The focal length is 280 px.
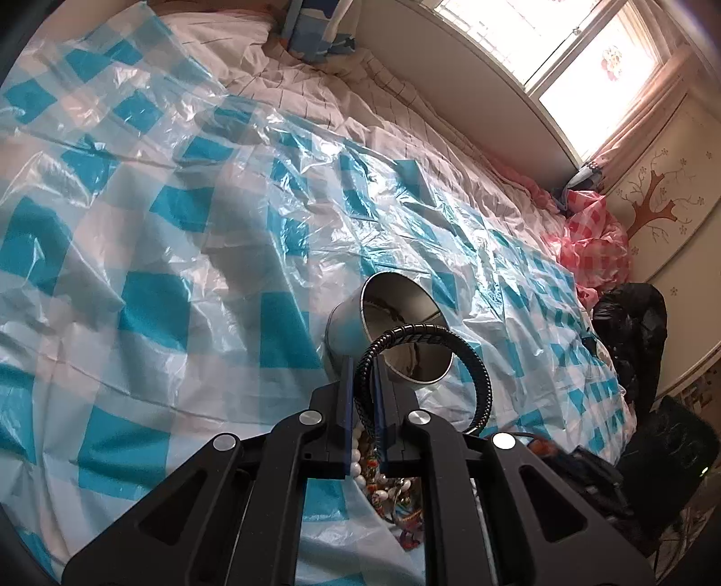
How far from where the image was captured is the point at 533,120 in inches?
35.22

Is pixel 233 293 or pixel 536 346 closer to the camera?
pixel 233 293

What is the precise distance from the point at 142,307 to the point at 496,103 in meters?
1.289

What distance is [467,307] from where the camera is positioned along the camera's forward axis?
14.62 inches

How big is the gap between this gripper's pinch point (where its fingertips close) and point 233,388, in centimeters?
8.6

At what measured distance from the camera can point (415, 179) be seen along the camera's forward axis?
0.499 meters

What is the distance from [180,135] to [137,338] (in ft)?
0.843

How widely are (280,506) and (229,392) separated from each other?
0.414 ft

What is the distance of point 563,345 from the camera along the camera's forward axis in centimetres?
46.3

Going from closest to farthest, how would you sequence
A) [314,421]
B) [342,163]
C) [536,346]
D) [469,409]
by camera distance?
[314,421]
[469,409]
[536,346]
[342,163]

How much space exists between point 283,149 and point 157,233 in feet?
0.790

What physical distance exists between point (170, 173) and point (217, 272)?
0.449 feet

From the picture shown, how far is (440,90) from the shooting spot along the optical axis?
2.678ft

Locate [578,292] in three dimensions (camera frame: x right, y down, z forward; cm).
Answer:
(84.7, -0.3, 82.2)

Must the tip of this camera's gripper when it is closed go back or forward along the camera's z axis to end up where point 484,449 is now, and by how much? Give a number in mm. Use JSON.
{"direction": "back", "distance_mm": 63}

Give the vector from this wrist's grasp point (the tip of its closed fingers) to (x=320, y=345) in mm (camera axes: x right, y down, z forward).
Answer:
(-29, 5, 80)

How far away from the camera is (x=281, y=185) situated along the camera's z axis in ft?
0.972

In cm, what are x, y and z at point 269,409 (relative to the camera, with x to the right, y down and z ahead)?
(-5.7, 7.4, 16.1)

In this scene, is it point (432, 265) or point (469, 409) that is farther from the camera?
point (432, 265)

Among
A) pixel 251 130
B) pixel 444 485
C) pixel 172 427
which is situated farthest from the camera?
pixel 251 130

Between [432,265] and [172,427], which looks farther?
[432,265]

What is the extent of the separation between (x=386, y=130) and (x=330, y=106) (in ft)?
0.492

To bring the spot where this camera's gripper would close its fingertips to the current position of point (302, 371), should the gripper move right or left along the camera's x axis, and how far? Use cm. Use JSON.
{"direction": "left", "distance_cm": 3.9}

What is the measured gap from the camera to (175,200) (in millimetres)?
203

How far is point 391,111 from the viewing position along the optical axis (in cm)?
72.8

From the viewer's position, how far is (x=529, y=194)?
3.596ft

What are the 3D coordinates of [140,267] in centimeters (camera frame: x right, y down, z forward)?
(-15.6, -1.9, 15.4)
